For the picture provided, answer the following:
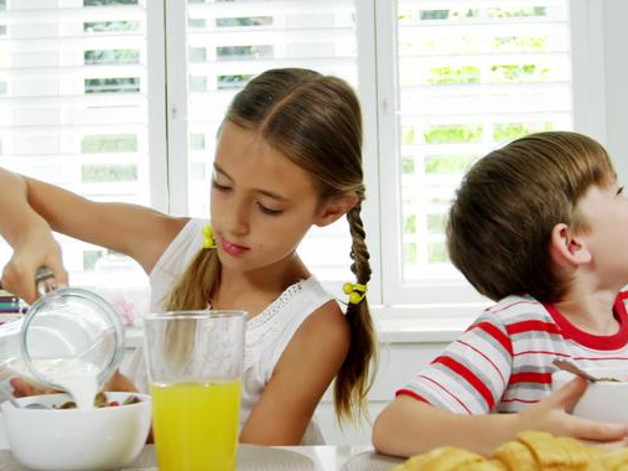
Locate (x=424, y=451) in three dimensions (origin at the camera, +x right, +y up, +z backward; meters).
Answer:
(0.11, -0.21, -1.05)

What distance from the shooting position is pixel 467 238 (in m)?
1.39

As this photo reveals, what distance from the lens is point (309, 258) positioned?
312cm

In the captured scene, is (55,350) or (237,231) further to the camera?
(237,231)

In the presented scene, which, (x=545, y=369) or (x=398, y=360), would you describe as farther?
(x=398, y=360)

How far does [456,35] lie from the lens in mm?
3082

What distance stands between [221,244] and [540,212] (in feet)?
1.61

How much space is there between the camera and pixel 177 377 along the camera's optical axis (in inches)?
36.4

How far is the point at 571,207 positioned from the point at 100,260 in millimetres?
2080

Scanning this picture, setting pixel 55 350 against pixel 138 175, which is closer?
pixel 55 350

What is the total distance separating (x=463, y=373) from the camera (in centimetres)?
122

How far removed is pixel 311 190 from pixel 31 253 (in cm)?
44

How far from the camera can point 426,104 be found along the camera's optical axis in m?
3.09

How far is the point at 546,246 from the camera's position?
52.0 inches

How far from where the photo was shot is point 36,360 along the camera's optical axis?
3.43ft

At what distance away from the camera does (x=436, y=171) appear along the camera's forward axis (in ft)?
10.1

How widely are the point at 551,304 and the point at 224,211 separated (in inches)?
19.2

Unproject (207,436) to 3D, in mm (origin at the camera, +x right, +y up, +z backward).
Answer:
(-91, -173, -934)

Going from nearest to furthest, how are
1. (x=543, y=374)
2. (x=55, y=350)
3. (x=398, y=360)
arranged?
(x=55, y=350) < (x=543, y=374) < (x=398, y=360)

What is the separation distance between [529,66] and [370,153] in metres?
0.52

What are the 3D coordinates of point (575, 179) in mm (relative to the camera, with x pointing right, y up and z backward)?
(330, 71, -1341)

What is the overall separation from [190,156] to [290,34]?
0.46 m

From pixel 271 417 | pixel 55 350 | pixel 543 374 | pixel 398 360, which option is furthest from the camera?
pixel 398 360
